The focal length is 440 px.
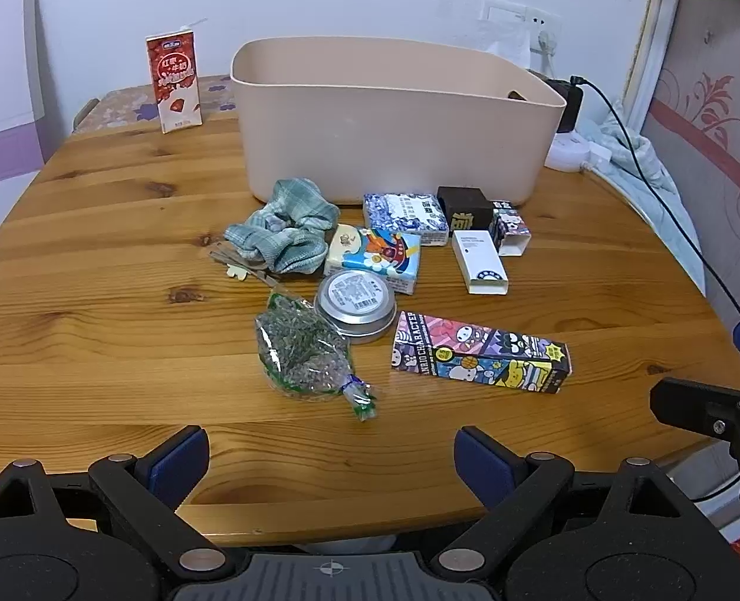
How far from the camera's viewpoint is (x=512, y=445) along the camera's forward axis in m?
0.234

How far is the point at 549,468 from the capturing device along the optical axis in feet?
0.299

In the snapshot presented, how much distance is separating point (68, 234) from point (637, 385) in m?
0.490

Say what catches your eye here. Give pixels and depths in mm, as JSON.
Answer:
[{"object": "beige plastic bin", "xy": [392, 123], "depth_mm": 312}, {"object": "round wooden table", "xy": [39, 306], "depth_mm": 269}]

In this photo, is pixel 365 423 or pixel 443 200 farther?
pixel 443 200

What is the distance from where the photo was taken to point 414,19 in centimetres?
65.5

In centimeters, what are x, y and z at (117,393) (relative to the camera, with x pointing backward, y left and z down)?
(-22.9, 15.2, 5.5)

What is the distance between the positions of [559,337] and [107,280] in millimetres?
342

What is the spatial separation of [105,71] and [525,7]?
765 mm

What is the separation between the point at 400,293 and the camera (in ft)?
1.024

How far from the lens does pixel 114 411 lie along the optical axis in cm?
22.0

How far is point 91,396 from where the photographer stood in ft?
0.737

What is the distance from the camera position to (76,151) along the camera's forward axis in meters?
0.450

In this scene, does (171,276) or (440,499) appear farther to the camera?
(171,276)

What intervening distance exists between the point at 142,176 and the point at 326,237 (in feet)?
0.774

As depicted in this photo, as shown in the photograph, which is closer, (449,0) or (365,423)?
(365,423)

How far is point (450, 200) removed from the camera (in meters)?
0.354

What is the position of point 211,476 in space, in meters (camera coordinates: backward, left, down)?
(-0.203, 0.081, 0.090)
